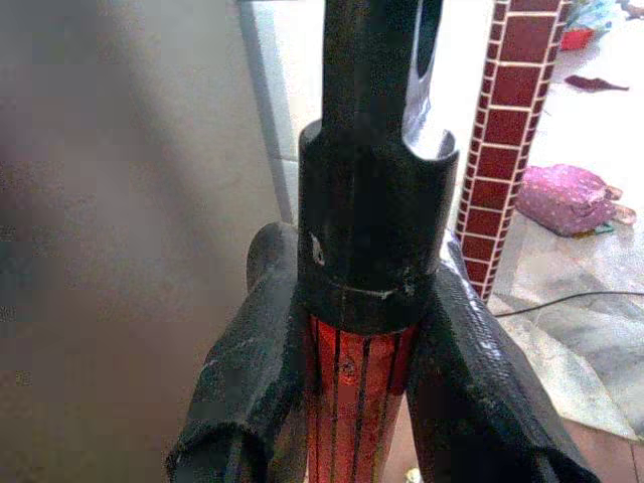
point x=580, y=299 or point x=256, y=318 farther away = point x=580, y=299
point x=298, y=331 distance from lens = 6.5 cm
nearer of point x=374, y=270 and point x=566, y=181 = point x=374, y=270
